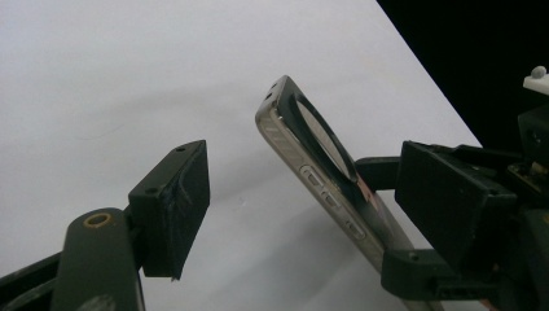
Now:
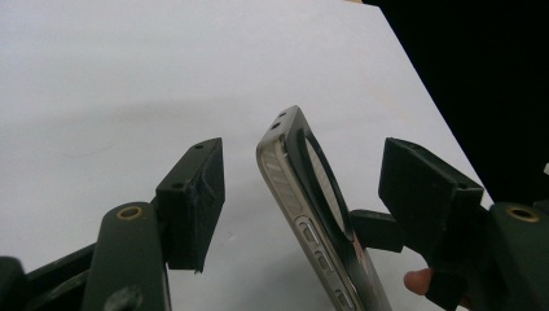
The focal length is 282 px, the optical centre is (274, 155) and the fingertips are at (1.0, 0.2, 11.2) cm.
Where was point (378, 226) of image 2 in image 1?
[383, 168]
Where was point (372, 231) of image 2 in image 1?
[378, 174]
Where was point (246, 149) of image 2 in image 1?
[248, 120]
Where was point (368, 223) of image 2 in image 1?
[373, 168]
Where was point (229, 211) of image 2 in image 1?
[238, 180]
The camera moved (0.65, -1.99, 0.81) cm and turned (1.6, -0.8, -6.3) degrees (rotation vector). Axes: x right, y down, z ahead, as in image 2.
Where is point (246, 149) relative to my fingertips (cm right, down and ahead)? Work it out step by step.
Same point in image 1: (248, 120)
Lens distortion: small
Without the rotation = (248, 120) rotated by (-1.6, 0.8, 6.3) degrees = (256, 126)
Parallax in y = 126 − 149 = -23 px
Pixels from centre = 126 − 155 = -29 px
Depth = (focal length × move down − pixels from centre × move ahead) / parallax = (282 × (-1.99) − (-29) × 0.81) / (-23) = (-561.18 − (-23.49)) / (-23) = -537.69 / (-23) = 23.4 cm
Right of the camera = (x − centre x) × depth / focal length = (246 − 274) × 23.4 / 282 = -2.3 cm
Down from the camera = (y − centre y) × depth / focal length = (149 − 155) × 23.4 / 282 = -0.5 cm
From the fingertips = (right, down, depth) − fingertips = (-2.3, -0.5, 23.4) − (1.0, 0.2, 11.2) = (-3.3, -0.7, 12.2) cm
Between the fingers? no
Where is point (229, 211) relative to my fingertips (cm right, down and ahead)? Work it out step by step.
Same point in image 1: (238, 180)
Lens distortion: small
Without the rotation = (238, 180) rotated by (-1.6, 0.8, 6.3) degrees = (239, 184)
Parallax in y = 184 − 211 = -27 px
Pixels from centre = 184 − 155 = 29 px
Depth = (focal length × move down − pixels from centre × move ahead) / parallax = (282 × (-1.99) − 29 × 0.81) / (-27) = (-561.18 − 23.49) / (-27) = -584.67 / (-27) = 21.7 cm
Right of the camera = (x − centre x) × depth / focal length = (229 − 274) × 21.7 / 282 = -3.5 cm
Down from the camera = (y − centre y) × depth / focal length = (211 − 155) × 21.7 / 282 = 4.3 cm
From the fingertips = (right, down, depth) − fingertips = (-3.5, 4.3, 21.7) − (1.0, 0.2, 11.2) = (-4.5, 4.1, 10.5) cm
Between the fingers? no
